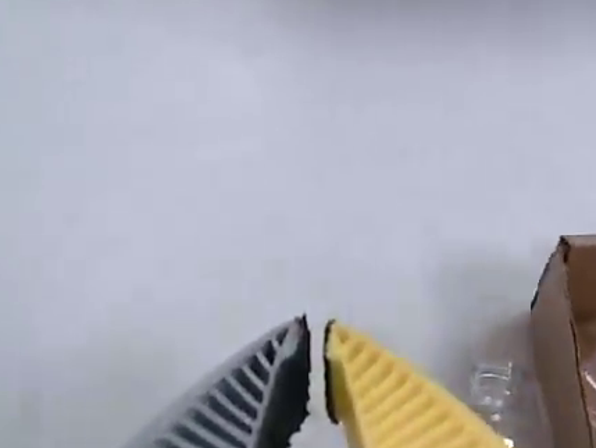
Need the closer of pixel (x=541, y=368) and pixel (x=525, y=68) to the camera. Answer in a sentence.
Of pixel (x=541, y=368) and pixel (x=525, y=68), the lower depth value goes to pixel (x=541, y=368).
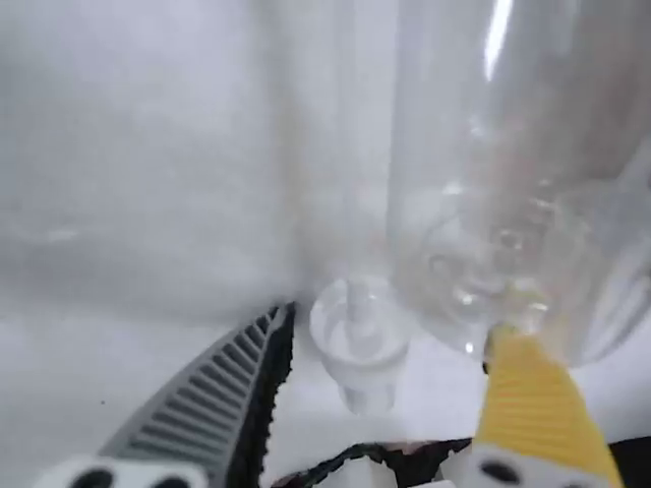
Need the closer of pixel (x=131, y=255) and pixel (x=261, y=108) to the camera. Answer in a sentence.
Of pixel (x=131, y=255) and pixel (x=261, y=108), the lower depth value goes to pixel (x=261, y=108).
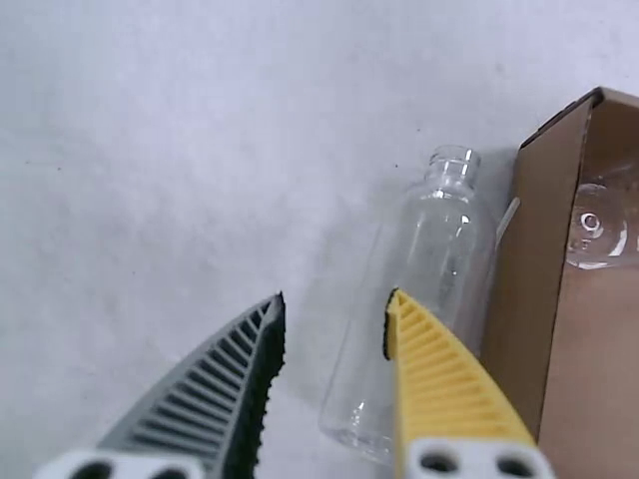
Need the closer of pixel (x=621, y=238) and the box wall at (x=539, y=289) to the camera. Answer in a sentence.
Of pixel (x=621, y=238) and the box wall at (x=539, y=289), the lower depth value goes to the box wall at (x=539, y=289).
